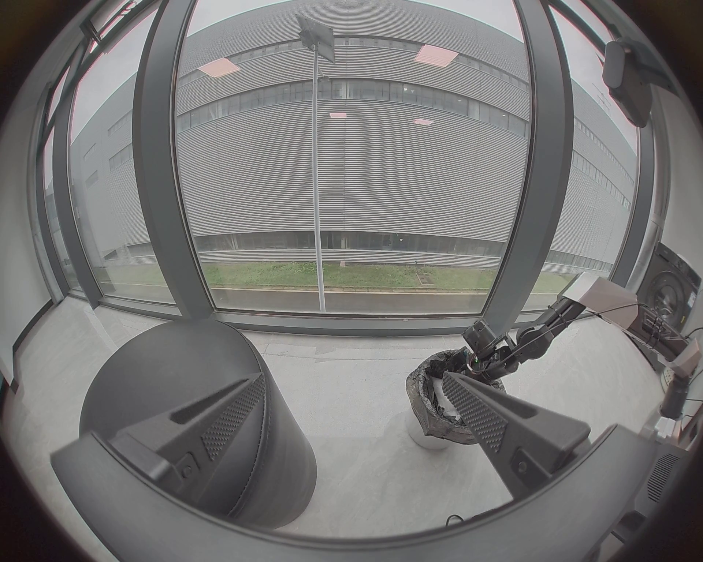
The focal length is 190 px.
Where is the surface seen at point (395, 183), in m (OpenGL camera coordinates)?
(0.153, 0.337, -0.598)

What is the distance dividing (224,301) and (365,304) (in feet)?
2.31

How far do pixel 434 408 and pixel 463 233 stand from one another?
63.4cm

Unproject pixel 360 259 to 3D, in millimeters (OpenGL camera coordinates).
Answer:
(36, 86, -742)

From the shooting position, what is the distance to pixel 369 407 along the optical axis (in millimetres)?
552

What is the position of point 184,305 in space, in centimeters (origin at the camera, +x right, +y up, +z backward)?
(-72.2, -10.3, -65.9)

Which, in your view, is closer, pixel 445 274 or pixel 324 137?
pixel 324 137

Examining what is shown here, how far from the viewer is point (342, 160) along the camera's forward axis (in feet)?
1.84

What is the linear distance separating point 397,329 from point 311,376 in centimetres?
40.8

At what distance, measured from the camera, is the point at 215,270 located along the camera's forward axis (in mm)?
765

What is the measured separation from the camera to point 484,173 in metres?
0.56

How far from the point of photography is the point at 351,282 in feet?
2.60

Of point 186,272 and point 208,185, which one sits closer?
point 208,185

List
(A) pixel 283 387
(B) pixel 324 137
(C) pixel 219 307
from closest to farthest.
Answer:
(B) pixel 324 137 < (A) pixel 283 387 < (C) pixel 219 307

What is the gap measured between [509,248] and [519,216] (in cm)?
14.6

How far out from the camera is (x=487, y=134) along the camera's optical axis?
1.583 feet

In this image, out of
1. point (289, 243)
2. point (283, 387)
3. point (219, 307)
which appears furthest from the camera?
point (219, 307)

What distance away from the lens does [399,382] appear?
2.066 feet

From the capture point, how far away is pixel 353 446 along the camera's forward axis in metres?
0.44

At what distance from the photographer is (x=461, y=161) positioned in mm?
544

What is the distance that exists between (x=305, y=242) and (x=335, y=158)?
12.70 inches

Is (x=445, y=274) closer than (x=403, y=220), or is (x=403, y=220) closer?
(x=403, y=220)

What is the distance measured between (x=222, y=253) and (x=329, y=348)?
24.24 inches
